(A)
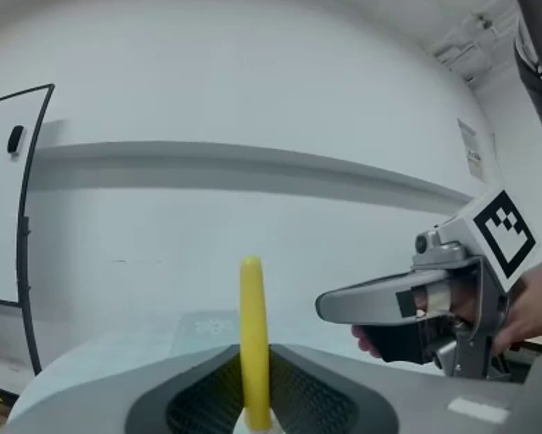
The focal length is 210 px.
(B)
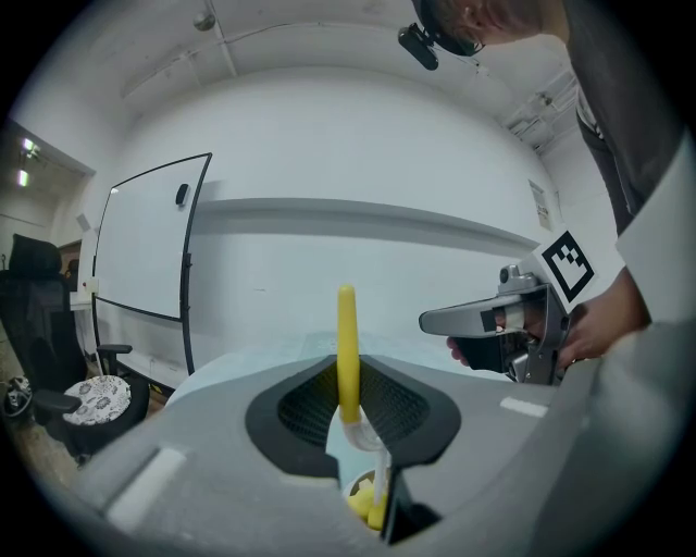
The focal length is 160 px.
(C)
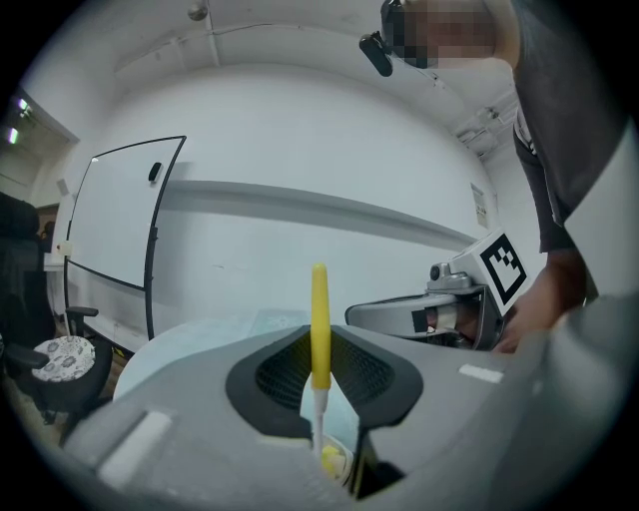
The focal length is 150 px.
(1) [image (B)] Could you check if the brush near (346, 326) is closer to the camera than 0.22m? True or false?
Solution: True
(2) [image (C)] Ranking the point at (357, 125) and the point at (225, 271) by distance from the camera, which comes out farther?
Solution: The point at (357, 125), I'd say.
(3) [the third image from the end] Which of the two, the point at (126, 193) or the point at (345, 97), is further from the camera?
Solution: My answer is the point at (345, 97).
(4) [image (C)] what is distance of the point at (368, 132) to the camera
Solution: The point at (368, 132) sits about 1.041m away.
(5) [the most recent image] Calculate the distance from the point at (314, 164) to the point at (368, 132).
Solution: Around 0.643m, point to point.
